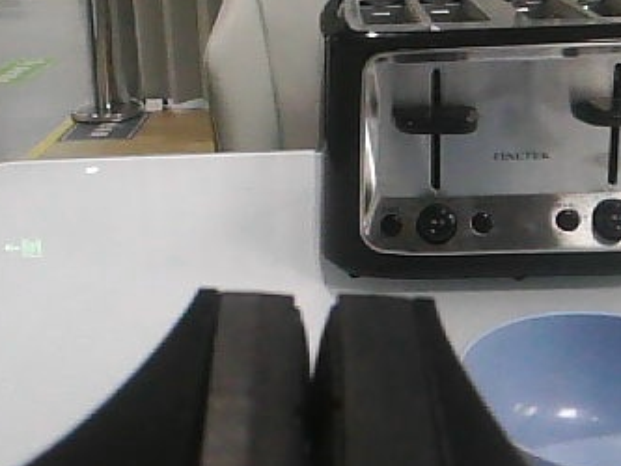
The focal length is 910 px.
Query: What's the camera's distance to pixel <176, 334> (mm)?
Result: 105 millimeters.
Query: Compute the depth of pixel <401, 437> in camera coordinates. Give it in mm.
Result: 87 millimeters.
Query: Depth comparison between pixel <592, 425> and pixel <515, 287>: which is farther?
Result: Pixel <515, 287>.
Query: From where the camera stands, is pixel <442, 84> or pixel <263, 30> closer?
Result: Pixel <442, 84>.
Query: So how far away from us is pixel <358, 232> in this picture (mm)?
Result: 605 millimeters.
Query: How far is pixel <358, 232> located from pixel <401, 437> (mm)?
Result: 519 millimeters.
